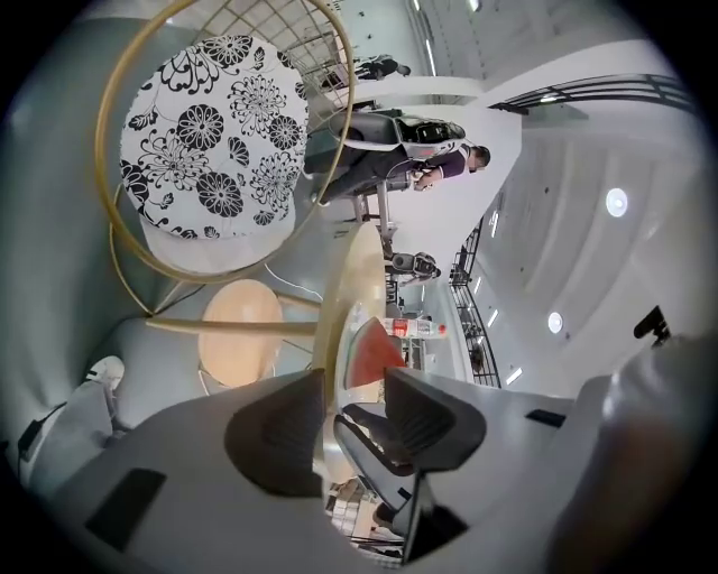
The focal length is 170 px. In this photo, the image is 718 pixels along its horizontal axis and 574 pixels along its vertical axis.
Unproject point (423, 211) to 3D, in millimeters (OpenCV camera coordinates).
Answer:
(1362, -1537, 3131)

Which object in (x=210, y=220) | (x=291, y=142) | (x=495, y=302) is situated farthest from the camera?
(x=495, y=302)

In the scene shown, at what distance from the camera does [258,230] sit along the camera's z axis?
33.1 cm

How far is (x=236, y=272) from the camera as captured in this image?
31.2cm

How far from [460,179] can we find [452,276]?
3.81m

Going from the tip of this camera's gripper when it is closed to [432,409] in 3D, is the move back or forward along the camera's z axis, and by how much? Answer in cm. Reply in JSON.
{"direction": "back", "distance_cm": 4.4}

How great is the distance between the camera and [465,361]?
12.160ft

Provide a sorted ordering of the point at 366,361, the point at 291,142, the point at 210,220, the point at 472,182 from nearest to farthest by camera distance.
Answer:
the point at 366,361
the point at 210,220
the point at 291,142
the point at 472,182

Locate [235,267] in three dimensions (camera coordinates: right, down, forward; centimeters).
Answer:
(-25.1, -4.1, 30.6)

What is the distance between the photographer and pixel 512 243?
14.079ft

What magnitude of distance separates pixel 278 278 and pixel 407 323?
823mm

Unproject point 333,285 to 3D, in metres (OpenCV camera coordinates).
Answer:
(-0.022, -0.002, 0.162)

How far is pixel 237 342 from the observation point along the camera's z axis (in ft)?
1.46

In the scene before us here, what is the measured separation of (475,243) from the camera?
483.2cm

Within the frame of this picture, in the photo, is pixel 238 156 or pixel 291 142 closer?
pixel 238 156

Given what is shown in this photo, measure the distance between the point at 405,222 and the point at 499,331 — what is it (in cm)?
459.6

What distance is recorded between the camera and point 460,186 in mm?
2699

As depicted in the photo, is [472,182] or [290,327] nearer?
[290,327]

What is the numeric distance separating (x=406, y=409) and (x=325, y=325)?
0.300ft

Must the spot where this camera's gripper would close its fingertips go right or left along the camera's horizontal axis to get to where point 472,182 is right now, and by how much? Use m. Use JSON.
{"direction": "right", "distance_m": 2.259}

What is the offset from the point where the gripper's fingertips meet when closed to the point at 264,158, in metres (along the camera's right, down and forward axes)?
(-0.193, -0.312, 0.157)

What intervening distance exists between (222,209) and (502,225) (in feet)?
23.20

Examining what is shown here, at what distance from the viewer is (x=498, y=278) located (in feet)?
15.65

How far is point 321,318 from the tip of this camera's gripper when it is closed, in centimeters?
6.0

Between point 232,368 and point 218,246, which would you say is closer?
point 218,246

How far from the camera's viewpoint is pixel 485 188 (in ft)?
8.66

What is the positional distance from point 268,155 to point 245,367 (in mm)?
599
